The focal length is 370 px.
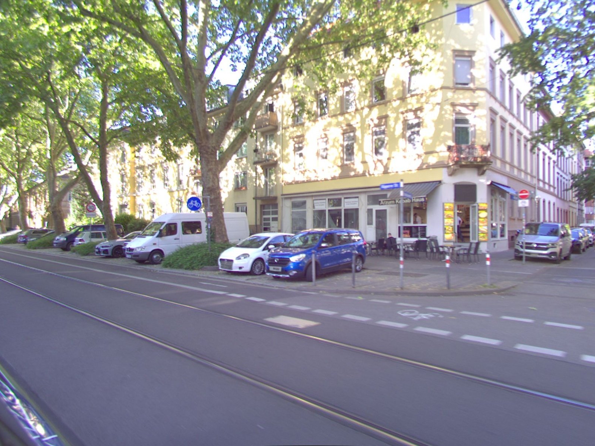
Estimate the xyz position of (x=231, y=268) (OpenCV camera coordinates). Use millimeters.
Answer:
(-2346, 1573, 13267)

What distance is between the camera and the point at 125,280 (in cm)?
1256

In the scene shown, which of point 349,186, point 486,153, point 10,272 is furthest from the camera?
point 349,186

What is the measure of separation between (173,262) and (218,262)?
3480mm

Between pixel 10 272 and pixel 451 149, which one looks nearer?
pixel 10 272

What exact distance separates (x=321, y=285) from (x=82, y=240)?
2214 cm

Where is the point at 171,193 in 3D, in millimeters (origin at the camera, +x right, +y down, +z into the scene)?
(-13862, -3145, 41607)

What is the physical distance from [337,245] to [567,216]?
46.8 metres

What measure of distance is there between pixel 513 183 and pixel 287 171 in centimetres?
1654

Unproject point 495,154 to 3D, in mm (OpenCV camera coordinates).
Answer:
(12228, -4104, 22427)

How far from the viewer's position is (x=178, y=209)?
4113 cm

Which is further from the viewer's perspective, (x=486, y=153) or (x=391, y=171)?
(x=391, y=171)

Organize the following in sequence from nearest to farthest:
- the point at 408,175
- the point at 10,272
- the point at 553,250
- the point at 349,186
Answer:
the point at 10,272 → the point at 553,250 → the point at 408,175 → the point at 349,186

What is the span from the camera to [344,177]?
2546 cm

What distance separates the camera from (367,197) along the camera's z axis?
24.2 m

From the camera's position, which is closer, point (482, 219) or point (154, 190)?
point (482, 219)

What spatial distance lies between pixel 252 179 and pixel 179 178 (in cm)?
1265

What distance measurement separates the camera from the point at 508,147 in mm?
24892

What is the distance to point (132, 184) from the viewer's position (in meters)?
47.9

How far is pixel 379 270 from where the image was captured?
1513 centimetres

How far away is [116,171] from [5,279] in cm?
4295

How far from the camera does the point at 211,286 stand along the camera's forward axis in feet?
38.2

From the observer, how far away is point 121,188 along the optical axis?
4938 cm
